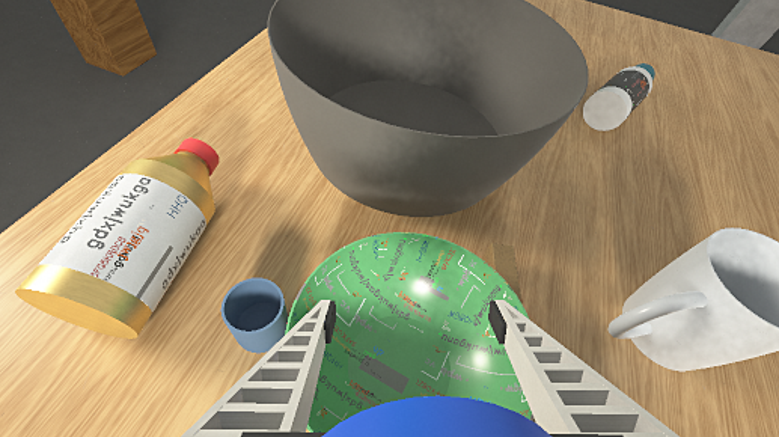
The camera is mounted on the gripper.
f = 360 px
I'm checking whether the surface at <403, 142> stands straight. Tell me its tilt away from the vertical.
Approx. 4°.
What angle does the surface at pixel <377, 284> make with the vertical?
Approx. 43°.
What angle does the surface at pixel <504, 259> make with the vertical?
Approx. 90°.
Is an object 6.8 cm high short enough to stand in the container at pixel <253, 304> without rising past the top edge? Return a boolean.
False
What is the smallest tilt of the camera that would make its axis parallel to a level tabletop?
Approx. 52°.
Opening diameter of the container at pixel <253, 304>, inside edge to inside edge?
Approx. 3.3 cm.
